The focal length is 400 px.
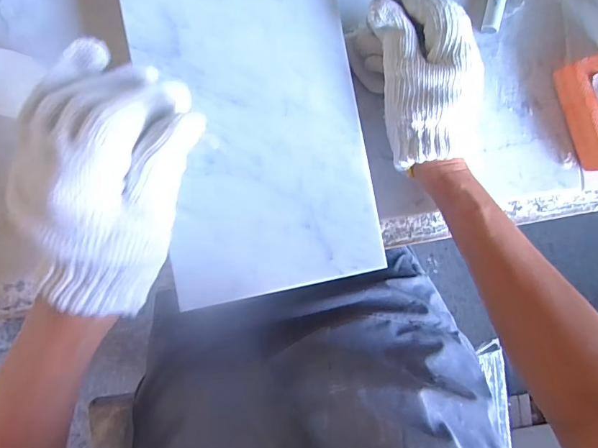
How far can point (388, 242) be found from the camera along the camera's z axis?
0.355m

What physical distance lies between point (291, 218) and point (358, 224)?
50mm

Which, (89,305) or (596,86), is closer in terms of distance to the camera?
(89,305)

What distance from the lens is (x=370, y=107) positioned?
324mm

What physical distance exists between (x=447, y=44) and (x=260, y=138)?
14.4cm

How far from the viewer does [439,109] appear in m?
0.261

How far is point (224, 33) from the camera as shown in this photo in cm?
28.6

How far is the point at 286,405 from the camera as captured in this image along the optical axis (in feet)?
1.089

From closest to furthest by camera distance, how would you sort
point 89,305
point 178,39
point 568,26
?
point 89,305, point 178,39, point 568,26

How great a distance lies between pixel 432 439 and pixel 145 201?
28.2 cm

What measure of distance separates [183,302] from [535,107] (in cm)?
33.0

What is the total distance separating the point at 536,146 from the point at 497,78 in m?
0.068

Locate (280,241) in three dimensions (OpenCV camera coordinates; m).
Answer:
(-0.012, 0.012, 0.300)

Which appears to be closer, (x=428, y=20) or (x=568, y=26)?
(x=428, y=20)

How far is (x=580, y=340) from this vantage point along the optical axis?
256 mm

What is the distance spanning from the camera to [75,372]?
10.17 inches

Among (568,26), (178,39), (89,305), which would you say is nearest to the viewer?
(89,305)

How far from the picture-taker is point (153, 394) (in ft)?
1.401

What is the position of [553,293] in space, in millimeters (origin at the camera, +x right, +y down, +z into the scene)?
(175, 46, 268)

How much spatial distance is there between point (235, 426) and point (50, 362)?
153mm

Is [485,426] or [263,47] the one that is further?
[485,426]

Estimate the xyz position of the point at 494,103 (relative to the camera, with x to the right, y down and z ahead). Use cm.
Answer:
(17.1, -10.6, 33.1)

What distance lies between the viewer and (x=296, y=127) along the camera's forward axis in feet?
0.959
